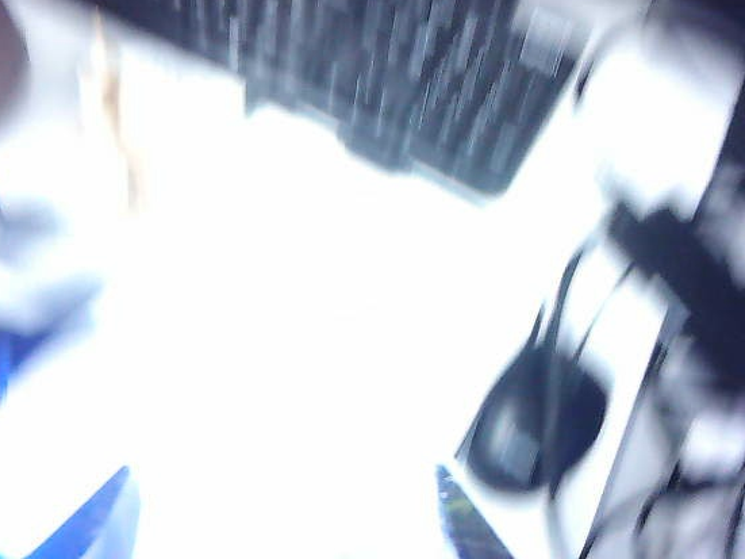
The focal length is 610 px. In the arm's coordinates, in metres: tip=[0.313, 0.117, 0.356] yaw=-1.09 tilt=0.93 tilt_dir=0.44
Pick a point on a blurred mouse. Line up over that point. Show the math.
Blurred mouse: at (537, 424)
Going straight down, the gripper lands at: (300, 477)
Offset right in the image ≈ 0.126 m
Offset up in the image ≈ 0.029 m
Image right, in the arm's axes = (cos(yaw), sin(yaw)) = (cos(-1.09), sin(-1.09)) = (0.462, -0.887)
Image up, in the arm's axes = (-sin(yaw), cos(yaw)) = (0.887, 0.462)
Move = offset right × image right + offset up × image up = 0.126 × (0.462, -0.887) + 0.029 × (0.887, 0.462) = (0.084, -0.098) m
New position = tip + move = (0.313, 0.117) + (0.084, -0.098) = (0.397, 0.019) m
Distance to move = √(0.084² + (-0.098)²) = 0.129 m
Lined up before moving (within 0.02 m)? 0.129 ≥ 0.02, so no
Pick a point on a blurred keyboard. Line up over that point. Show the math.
Blurred keyboard: at (348, 45)
Going straight down, the gripper lands at: (300, 477)
Offset right in the image ≈ 0.020 m
Offset up in the image ≈ 0.276 m
Image right, in the arm's axes = (cos(yaw), sin(yaw)) = (cos(-1.09), sin(-1.09)) = (0.462, -0.887)
Image up, in the arm's axes = (-sin(yaw), cos(yaw)) = (0.887, 0.462)
Move = offset right × image right + offset up × image up = 0.020 × (0.462, -0.887) + 0.276 × (0.887, 0.462) = (0.254, 0.110) m
New position = tip + move = (0.313, 0.117) + (0.254, 0.110) = (0.567, 0.227) m
Distance to move = √(0.254² + 0.110²) = 0.277 m
Lined up before moving (within 0.02 m)? 0.277 ≥ 0.02, so no
